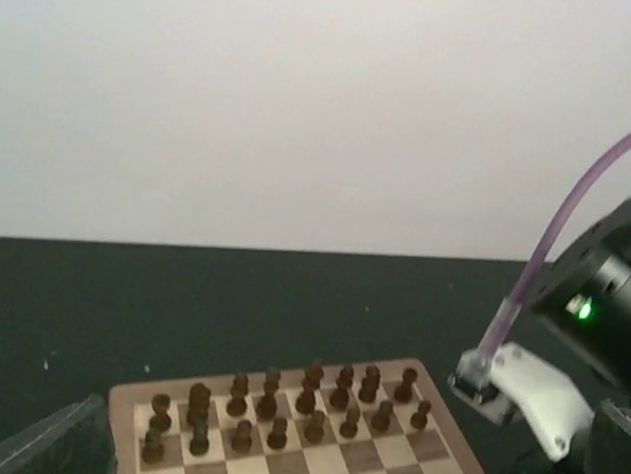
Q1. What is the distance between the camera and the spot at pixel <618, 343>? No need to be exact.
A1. Looks like 22 cm.

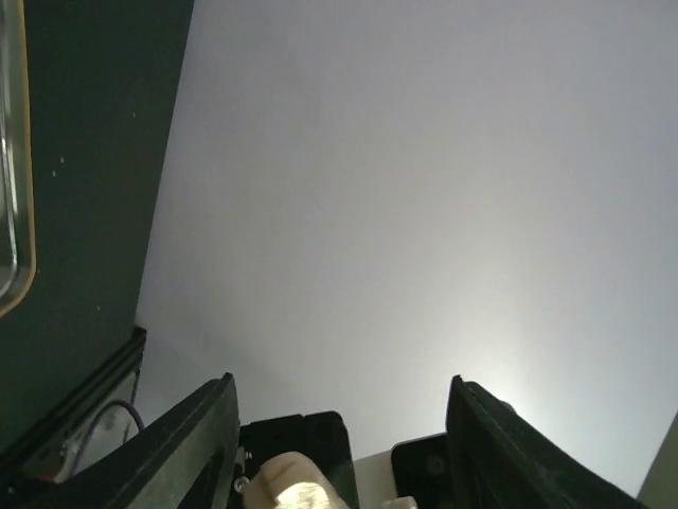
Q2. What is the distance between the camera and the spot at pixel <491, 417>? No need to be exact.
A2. Looks like 7 cm.

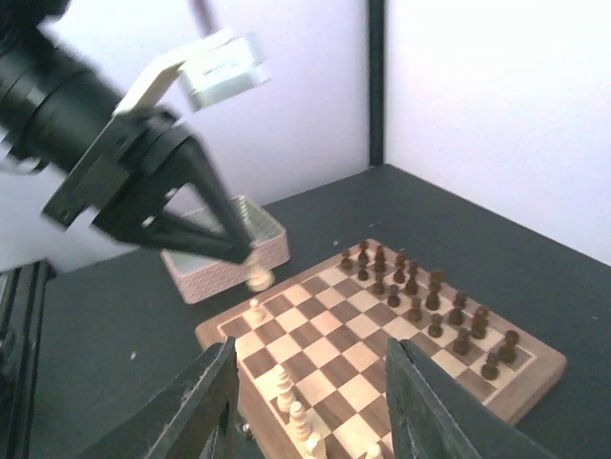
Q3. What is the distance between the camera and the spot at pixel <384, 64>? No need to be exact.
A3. Looks like 80 cm.

